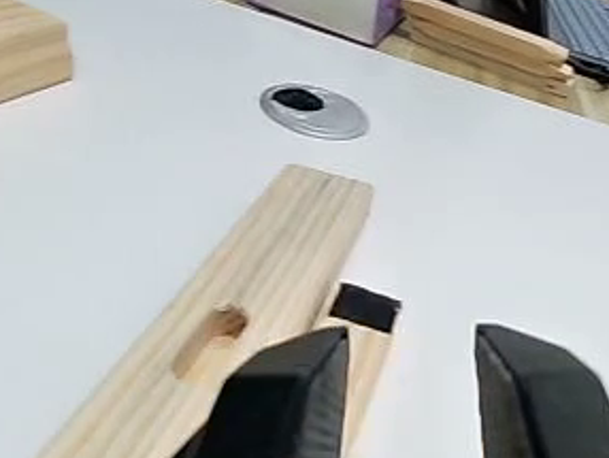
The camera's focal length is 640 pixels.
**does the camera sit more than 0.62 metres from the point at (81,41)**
No

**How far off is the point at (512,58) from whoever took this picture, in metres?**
About 0.498 metres from the camera.

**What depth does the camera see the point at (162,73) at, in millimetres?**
I'd say 351 millimetres.

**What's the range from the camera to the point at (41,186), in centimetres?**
It's about 25.1 centimetres away.

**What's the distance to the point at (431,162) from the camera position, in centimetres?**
That's 33.1 centimetres.

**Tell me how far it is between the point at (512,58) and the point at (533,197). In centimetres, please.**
About 21.4 centimetres apart.

